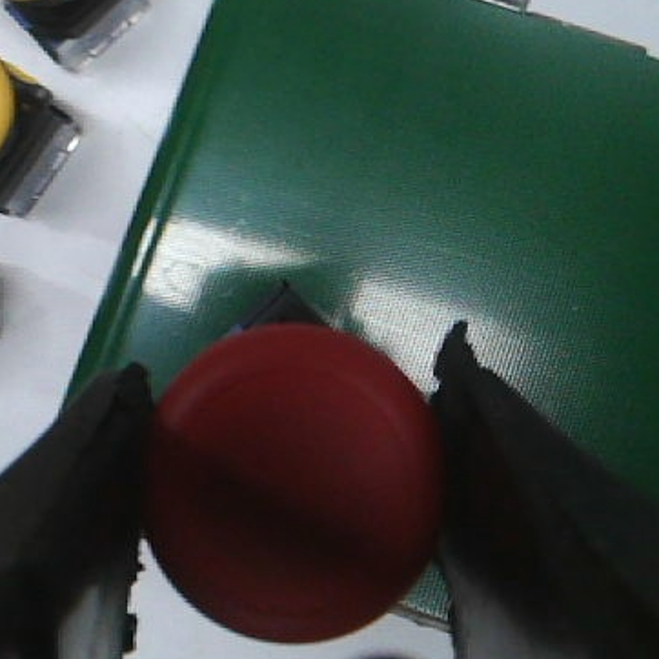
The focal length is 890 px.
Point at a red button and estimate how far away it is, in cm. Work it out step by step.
Pixel: (295, 461)
Edges: (294, 324), (294, 641)
Apparent size = 641 - 324 = 317 px
Actual size ≈ 3.8 cm
Distance = focal length * actual size / apparent size = 890 * 3.8 / 317 = 10.7 cm
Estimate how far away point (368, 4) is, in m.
0.233
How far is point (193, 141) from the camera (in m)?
0.232
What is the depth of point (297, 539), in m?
0.107
